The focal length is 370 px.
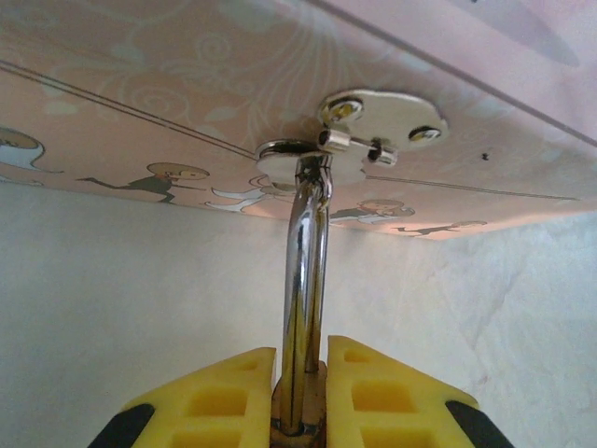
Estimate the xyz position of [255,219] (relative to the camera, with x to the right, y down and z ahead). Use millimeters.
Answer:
(-13, -2, 127)

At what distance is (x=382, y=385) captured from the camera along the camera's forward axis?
0.070m

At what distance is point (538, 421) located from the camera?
7.46 inches

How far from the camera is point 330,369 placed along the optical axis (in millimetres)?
75

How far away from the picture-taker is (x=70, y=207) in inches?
3.89

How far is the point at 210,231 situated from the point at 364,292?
2.61 inches

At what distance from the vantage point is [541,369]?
200mm

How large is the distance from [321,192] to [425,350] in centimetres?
11.8

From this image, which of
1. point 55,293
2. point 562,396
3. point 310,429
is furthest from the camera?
point 562,396

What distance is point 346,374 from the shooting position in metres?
0.073

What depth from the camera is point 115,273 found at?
101 millimetres

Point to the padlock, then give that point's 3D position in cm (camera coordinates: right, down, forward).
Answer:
(305, 279), at (0.2, 1.0, 6.7)

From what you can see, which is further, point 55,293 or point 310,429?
point 55,293

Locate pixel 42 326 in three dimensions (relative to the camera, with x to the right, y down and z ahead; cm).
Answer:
(-6.3, 2.5, 9.1)

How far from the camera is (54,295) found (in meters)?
0.093

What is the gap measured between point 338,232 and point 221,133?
0.088 meters

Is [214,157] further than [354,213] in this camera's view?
No

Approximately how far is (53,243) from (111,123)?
0.052 metres
